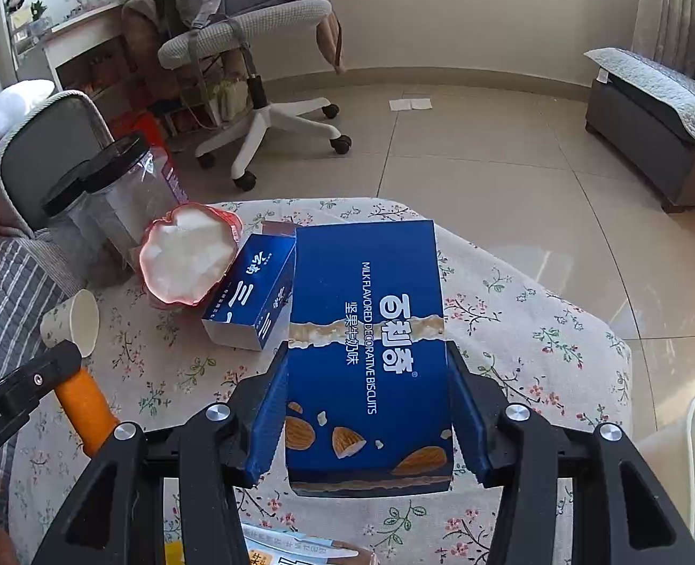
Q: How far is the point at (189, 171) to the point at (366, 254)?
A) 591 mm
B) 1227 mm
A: B
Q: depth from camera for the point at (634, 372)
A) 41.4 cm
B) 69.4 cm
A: A
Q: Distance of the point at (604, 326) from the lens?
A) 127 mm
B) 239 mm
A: B
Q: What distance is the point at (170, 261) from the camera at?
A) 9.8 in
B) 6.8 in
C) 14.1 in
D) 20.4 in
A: A
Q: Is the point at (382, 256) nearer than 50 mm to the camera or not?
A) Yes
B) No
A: B
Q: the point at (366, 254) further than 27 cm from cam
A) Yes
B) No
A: B
